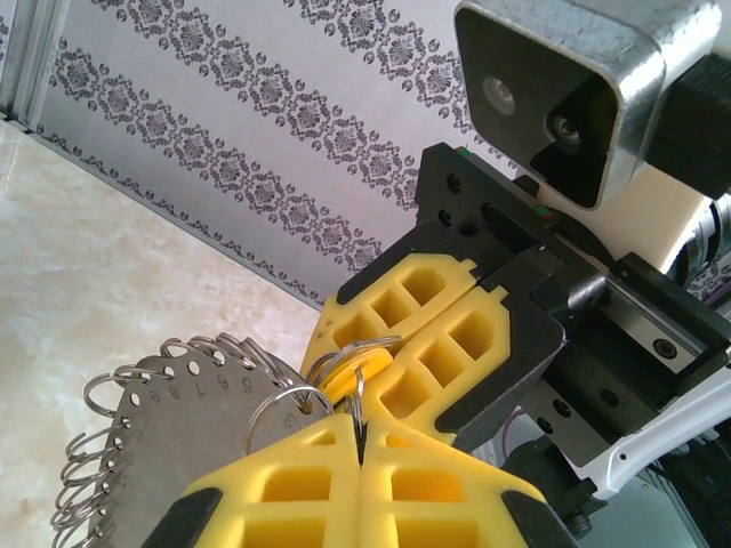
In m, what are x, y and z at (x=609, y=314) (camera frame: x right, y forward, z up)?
(0.071, 0.126, -0.010)

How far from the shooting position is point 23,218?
1.534 feet

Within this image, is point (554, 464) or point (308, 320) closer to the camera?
point (554, 464)

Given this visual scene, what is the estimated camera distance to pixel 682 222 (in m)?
0.11

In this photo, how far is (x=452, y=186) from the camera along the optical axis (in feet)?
0.48

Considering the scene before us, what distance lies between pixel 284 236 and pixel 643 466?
529mm

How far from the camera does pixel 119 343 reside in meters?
0.42

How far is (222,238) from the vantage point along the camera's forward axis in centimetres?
71.0

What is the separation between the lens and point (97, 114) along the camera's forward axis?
0.64 m

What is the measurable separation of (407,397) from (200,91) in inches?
24.25

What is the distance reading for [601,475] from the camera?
0.40 meters

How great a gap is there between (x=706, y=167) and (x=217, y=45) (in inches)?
24.63

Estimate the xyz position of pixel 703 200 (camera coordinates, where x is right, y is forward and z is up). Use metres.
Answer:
(0.078, 0.100, 0.018)

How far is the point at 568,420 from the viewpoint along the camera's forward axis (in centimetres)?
14.3

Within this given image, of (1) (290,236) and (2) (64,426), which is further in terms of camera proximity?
(1) (290,236)

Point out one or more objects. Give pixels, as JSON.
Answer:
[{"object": "keyring", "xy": [171, 428]}]

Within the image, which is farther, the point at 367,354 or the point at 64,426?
the point at 64,426

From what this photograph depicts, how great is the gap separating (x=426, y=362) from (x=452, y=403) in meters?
0.01
